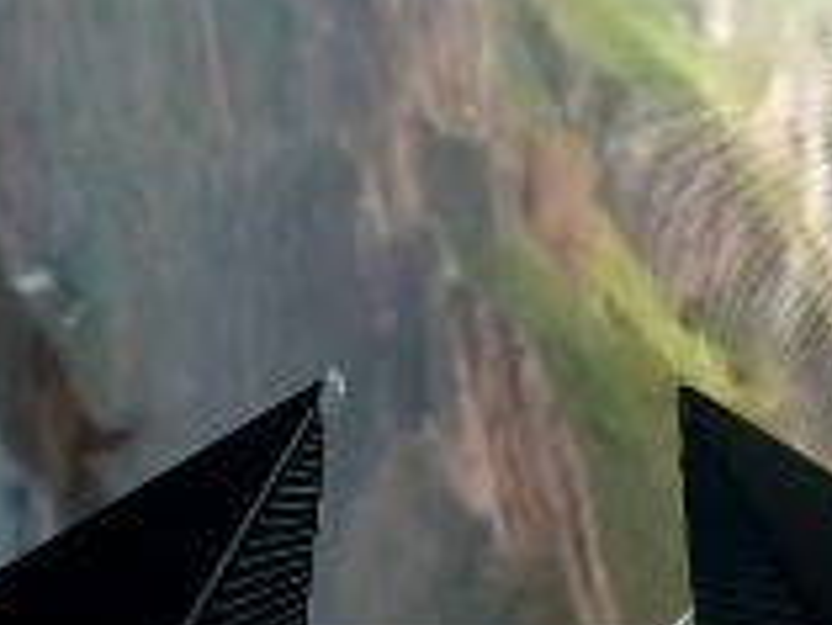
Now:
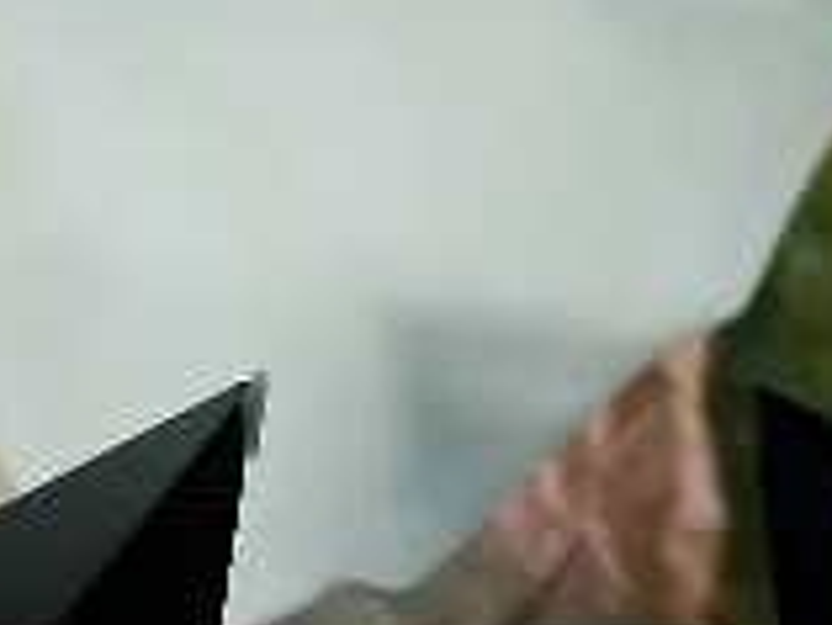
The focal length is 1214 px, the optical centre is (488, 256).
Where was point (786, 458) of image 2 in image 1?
on the gripper
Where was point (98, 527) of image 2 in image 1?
on the gripper
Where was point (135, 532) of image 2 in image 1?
on the gripper
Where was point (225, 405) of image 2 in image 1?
on the gripper
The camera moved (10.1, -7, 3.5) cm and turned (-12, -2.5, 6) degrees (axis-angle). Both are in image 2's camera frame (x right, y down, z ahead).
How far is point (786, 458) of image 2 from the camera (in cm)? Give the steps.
In image 1: it moves with the camera, so can't triangulate
Estimated depth ≈ 15.8 cm
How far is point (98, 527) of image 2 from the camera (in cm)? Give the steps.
In image 1: it moves with the camera, so can't triangulate
Estimated depth ≈ 11.3 cm
